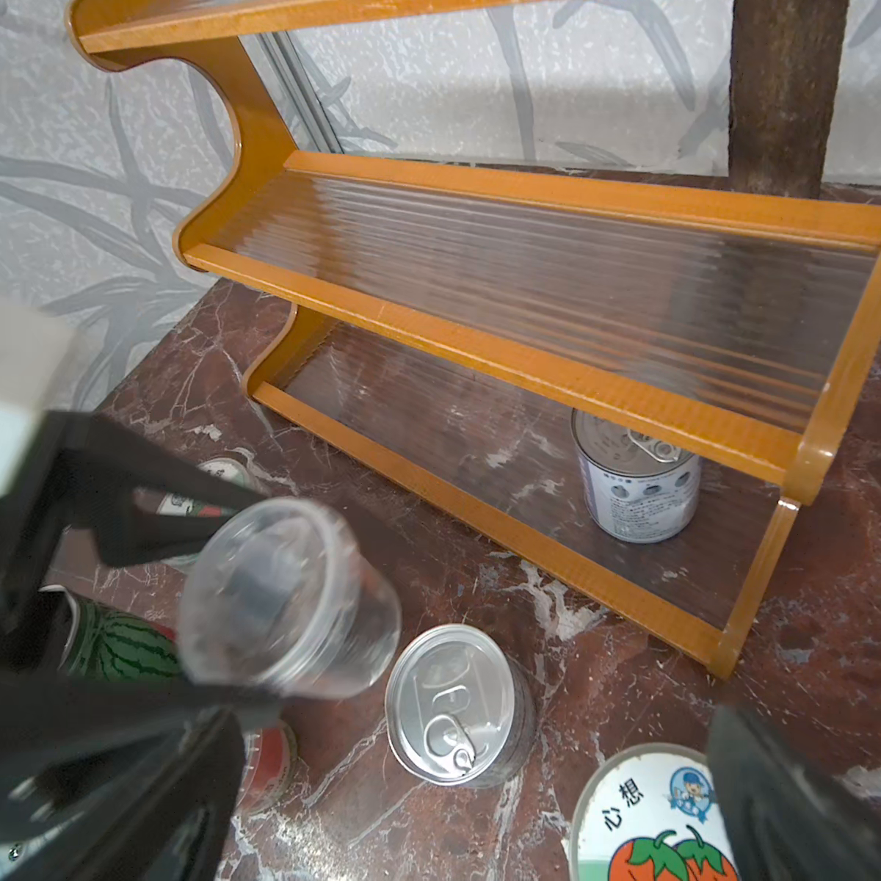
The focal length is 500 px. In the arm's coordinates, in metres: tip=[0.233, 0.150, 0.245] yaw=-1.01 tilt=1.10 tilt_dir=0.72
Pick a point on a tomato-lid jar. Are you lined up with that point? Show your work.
Tomato-lid jar: at (646, 824)
Spot straight below the gripper: (581, 780)
Gap right in the picture ≈ 0.025 m
Gap up in the picture ≈ -0.015 m
Picture right, in the arm's axes = (cos(yaw), sin(yaw)) = (cos(-1.01), sin(-1.01)) = (0.532, -0.847)
Picture up, in the arm's axes = (-sin(yaw), cos(yaw)) = (0.847, 0.532)
Move = gap right · picture right + gap up · picture up = 0.025 · (0.532, -0.847) + (-0.015) · (0.847, 0.532) = (0.001, -0.029) m
New position = tip + move = (0.233, 0.150) + (0.001, -0.029) = (0.234, 0.121) m
Distance to move = √(0.001² + (-0.029)²) = 0.029 m
Lined up (within 0.02 m)? 0.029 ≥ 0.02, so no
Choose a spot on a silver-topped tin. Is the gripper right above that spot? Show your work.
Silver-topped tin: at (457, 705)
Spot straight below the gripper: (581, 780)
Gap right in the picture ≈ -0.067 m
Gap up in the picture ≈ 0.034 m
Picture right, in the arm's axes = (cos(yaw), sin(yaw)) = (cos(-1.01), sin(-1.01)) = (0.532, -0.847)
Picture up, in the arm's axes = (-sin(yaw), cos(yaw)) = (0.847, 0.532)
Move = gap right · picture right + gap up · picture up = -0.067 · (0.532, -0.847) + 0.034 · (0.847, 0.532) = (-0.007, 0.075) m
New position = tip + move = (0.233, 0.150) + (-0.007, 0.075) = (0.226, 0.225) m
Distance to move = √((-0.007)² + 0.075²) = 0.075 m
Lined up (within 0.02 m)? 0.075 ≥ 0.02, so no
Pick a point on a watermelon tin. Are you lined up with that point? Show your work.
Watermelon tin: at (121, 647)
Spot straight below the gripper: (581, 780)
Gap right in the picture ≈ -0.293 m
Gap up in the picture ≈ 0.071 m
Picture right, in the arm's axes = (cos(yaw), sin(yaw)) = (cos(-1.01), sin(-1.01)) = (0.532, -0.847)
Picture up, in the arm's axes = (-sin(yaw), cos(yaw)) = (0.847, 0.532)
Move = gap right · picture right + gap up · picture up = -0.293 · (0.532, -0.847) + 0.071 · (0.847, 0.532) = (-0.096, 0.286) m
New position = tip + move = (0.233, 0.150) + (-0.096, 0.286) = (0.137, 0.436) m
Distance to move = √((-0.096)² + 0.286²) = 0.302 m
Lined up (within 0.02 m)? 0.302 ≥ 0.02, so no
